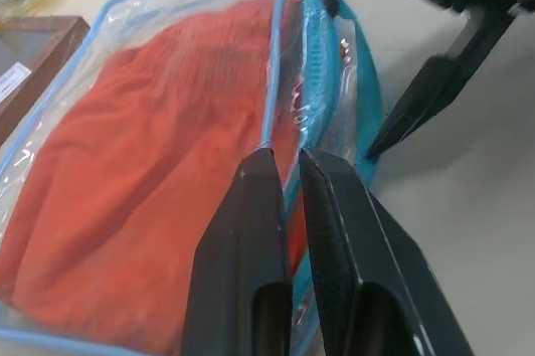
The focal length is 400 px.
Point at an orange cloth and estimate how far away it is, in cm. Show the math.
Pixel: (128, 181)
Edges: (74, 336), (197, 15)
Size in pixels = sqrt((197 - 74)^2 + (336 - 15)^2) = 344 px
Real size: about 16.3 cm
Depth = focal length * real size / size in pixels = 400 * 16.3 / 344 = 19.0 cm
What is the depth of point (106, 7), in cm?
30.7
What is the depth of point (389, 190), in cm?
18.0
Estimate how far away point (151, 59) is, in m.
0.215
